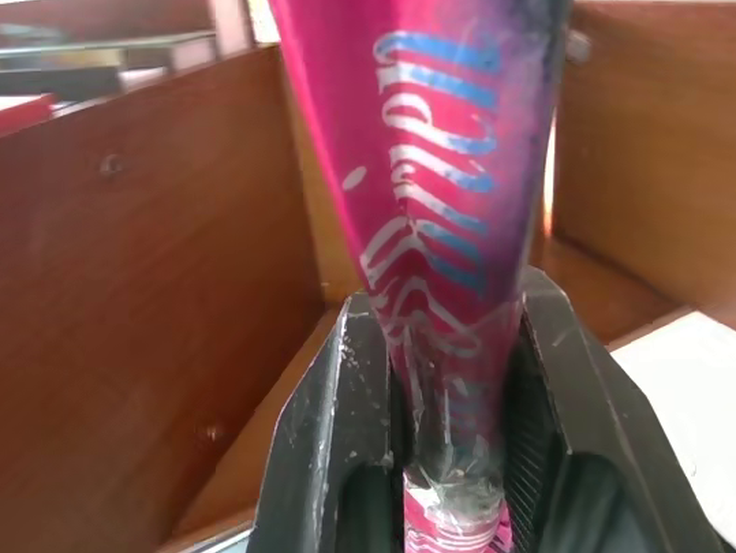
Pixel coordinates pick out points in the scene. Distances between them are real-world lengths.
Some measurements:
Input: Between the spot at pixel (361, 423) and the spot at pixel (601, 538), how far is it?
Output: roughly 1.2 inches
Input: Between the spot at pixel (455, 518) and the spot at pixel (594, 358), how far is it?
Output: roughly 1.2 inches
Input: Between the spot at pixel (191, 235) and the spot at pixel (361, 347), how far is it?
Output: roughly 10.4 inches
Input: closest to cam between the spot at pixel (601, 538) and the spot at pixel (191, 235)?
Output: the spot at pixel (601, 538)
Input: Are the camera and the spot at pixel (455, 518) less than 5 inches apart?
Output: yes
Input: Could you estimate how far the spot at pixel (535, 194) is from the camera?
Output: roughly 2.3 inches
